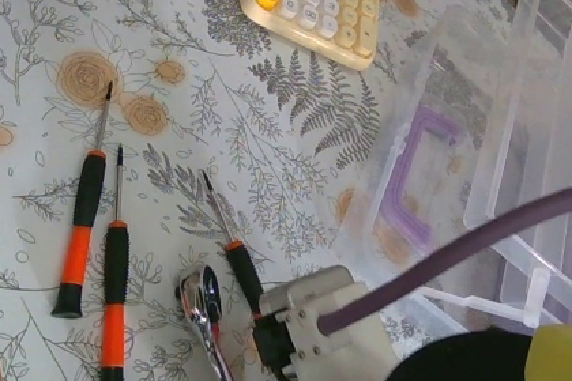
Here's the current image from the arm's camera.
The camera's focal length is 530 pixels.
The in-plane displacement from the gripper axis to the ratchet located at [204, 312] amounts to 3 cm to the left and 14 cm down.
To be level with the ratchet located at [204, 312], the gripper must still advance 17 cm.
